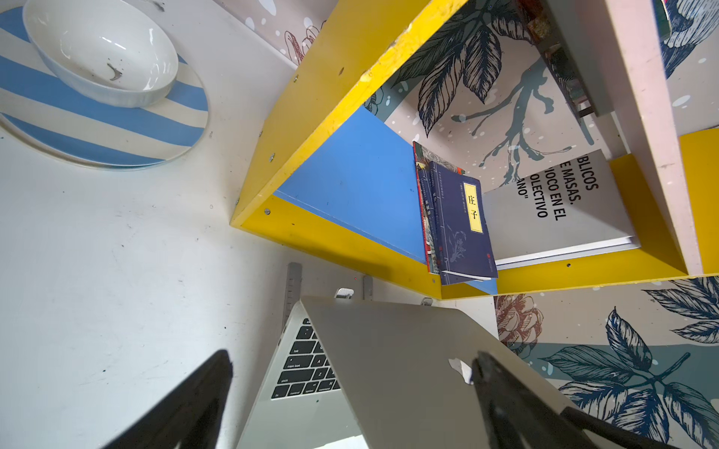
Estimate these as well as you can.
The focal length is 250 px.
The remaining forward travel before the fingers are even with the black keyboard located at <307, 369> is twelve centimetres.
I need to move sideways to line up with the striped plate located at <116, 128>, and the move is twenty-nine centimetres left.
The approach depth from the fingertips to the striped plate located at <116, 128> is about twenty-six centimetres.
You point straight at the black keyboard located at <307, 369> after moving five centimetres left and nineteen centimetres down.
